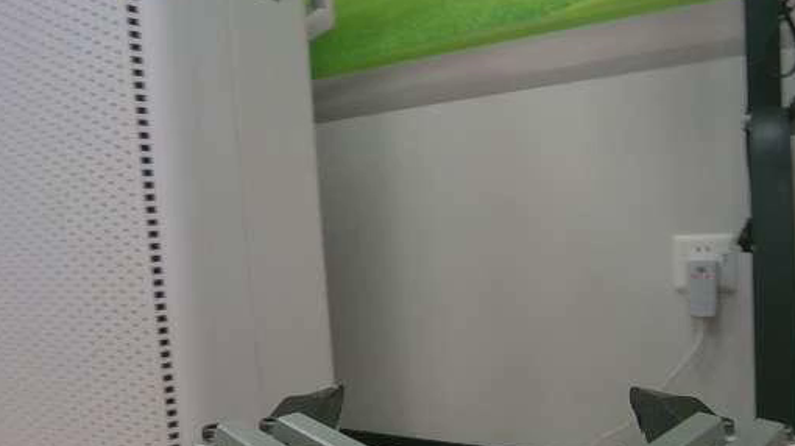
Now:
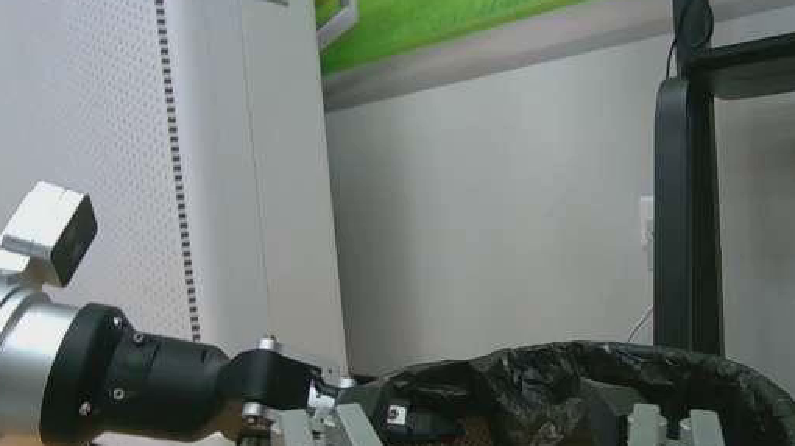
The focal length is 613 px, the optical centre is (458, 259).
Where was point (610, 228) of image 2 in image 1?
[641, 268]
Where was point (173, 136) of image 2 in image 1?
[146, 158]
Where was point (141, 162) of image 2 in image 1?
[94, 190]
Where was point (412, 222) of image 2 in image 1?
[399, 256]
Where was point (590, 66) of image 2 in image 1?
[620, 90]
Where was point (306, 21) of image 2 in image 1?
[296, 17]
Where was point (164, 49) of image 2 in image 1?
[135, 44]
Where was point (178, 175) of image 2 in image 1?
[152, 208]
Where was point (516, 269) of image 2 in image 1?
[528, 311]
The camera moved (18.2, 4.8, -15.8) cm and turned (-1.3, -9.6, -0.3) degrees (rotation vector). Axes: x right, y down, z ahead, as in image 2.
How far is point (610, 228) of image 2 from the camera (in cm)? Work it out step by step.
Same point in image 1: (641, 268)
Lens distortion: small
With the camera's turn undone = (641, 268) rotated by (1.3, 9.6, 0.3) degrees = (760, 256)
Disparity in x = 760 - 610 = 150 px
Pixels from centre = 760 - 458 = 302 px
Depth = (focal length × move right - pixels from centre × move ahead) / disparity = (613 × 18.2 - 302 × (-15.8)) / 150 = (11156.6 - (-4771.6)) / 150 = 15928.2 / 150 = 106.2 cm
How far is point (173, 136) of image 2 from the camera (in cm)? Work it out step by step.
Same point in image 1: (146, 158)
Lens distortion: small
With the camera's turn undone = (146, 158) rotated by (1.3, 9.6, 0.3) degrees = (266, 150)
Disparity in x = 266 - 173 = 93 px
Pixels from centre = 266 - 458 = -192 px
Depth = (focal length × move right - pixels from centre × move ahead) / disparity = (613 × 18.2 - (-192) × (-15.8)) / 93 = (11156.6 - 3033.6) / 93 = 8123 / 93 = 87.3 cm
